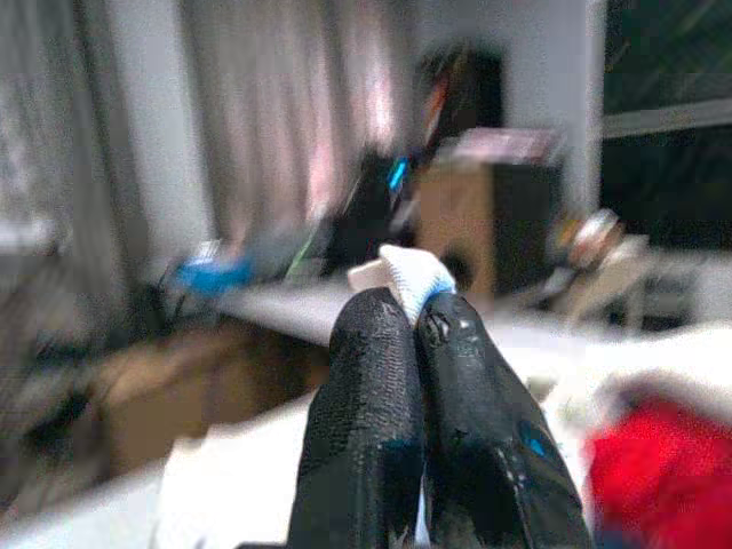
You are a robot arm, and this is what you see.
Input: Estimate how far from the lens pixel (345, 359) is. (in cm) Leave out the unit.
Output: 6.9
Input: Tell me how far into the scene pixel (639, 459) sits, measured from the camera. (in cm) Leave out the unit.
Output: 33.6
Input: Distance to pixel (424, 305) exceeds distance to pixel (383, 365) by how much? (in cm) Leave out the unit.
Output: 2.0
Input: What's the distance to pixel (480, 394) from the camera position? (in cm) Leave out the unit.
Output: 6.4
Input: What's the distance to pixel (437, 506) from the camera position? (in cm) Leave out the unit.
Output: 6.5
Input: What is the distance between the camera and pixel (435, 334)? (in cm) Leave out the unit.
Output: 7.8
